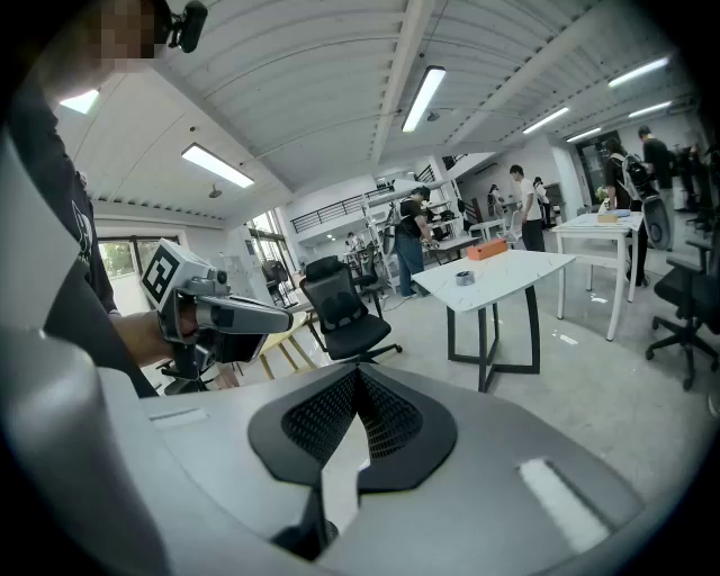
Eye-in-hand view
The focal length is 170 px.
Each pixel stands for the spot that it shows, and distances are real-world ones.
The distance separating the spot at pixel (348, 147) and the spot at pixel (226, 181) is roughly 2.22 metres.
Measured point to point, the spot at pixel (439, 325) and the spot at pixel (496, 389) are 0.97 metres apart.
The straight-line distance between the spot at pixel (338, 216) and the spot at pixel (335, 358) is 4.27 metres.
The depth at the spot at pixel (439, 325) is 1.72 metres.
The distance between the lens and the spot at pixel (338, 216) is 4.63 metres.
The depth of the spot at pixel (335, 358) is 1.10 metres.
